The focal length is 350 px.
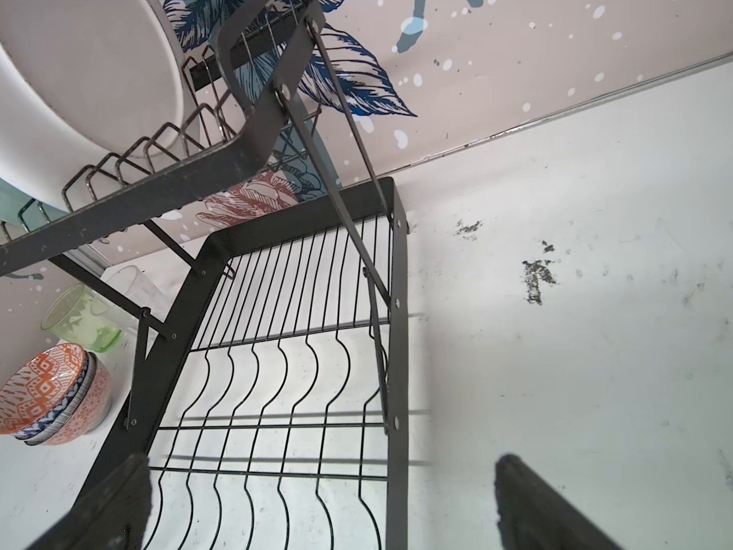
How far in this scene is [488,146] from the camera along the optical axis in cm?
47.0

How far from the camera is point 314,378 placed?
1.084 ft

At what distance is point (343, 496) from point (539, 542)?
9.00 inches

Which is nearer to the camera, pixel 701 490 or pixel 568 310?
pixel 701 490

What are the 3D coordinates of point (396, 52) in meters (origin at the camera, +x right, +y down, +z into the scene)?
(0.035, -0.266, 0.450)

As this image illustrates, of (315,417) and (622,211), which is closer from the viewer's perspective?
(315,417)

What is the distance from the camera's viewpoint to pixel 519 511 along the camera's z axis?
0.286ft

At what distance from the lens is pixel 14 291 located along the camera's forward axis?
608 millimetres

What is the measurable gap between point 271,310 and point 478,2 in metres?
0.410

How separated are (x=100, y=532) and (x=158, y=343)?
36.5 centimetres

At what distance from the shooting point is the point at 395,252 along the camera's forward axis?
1.098ft

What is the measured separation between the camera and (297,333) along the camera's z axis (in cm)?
37.2

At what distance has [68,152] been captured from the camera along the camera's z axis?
0.174 m

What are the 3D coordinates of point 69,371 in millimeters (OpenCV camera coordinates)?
(-413, 126, 431)

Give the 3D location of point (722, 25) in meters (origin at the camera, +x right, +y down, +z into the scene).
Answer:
(0.374, -0.249, 0.420)

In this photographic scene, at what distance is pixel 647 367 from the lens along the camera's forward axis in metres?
0.264

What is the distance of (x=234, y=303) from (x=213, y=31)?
1.112 ft

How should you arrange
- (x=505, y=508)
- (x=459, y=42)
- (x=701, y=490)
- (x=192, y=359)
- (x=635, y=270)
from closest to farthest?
(x=505, y=508), (x=701, y=490), (x=635, y=270), (x=192, y=359), (x=459, y=42)

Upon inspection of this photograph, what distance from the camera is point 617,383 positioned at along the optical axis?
0.263 meters

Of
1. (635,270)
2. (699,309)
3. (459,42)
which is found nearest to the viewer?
(699,309)

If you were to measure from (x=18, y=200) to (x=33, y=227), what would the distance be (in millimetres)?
17

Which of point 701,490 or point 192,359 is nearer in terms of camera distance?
point 701,490

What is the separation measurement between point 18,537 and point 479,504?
1.740 ft
